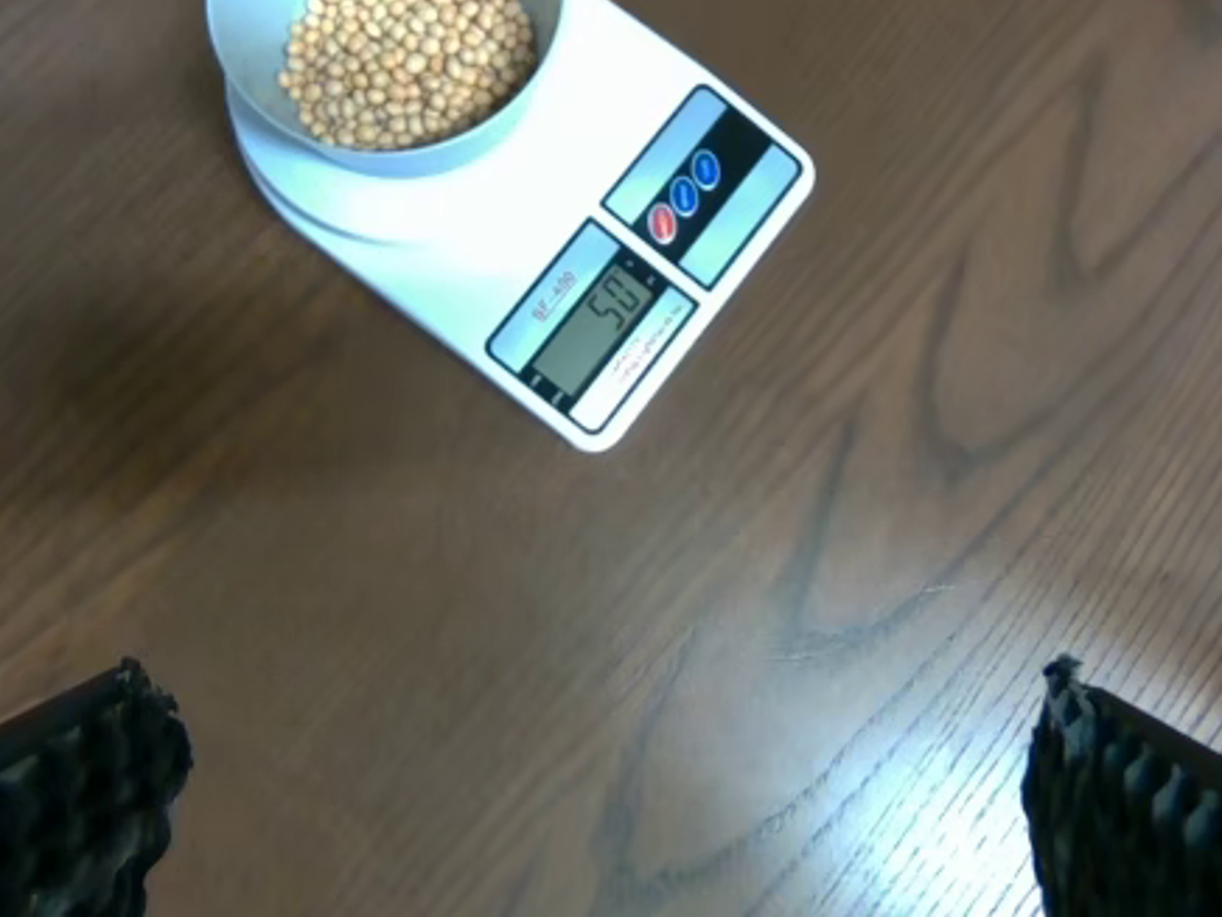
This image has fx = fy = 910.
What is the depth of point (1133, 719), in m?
0.084
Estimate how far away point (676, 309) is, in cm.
35.9
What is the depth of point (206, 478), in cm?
35.7
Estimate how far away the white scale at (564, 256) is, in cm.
37.4
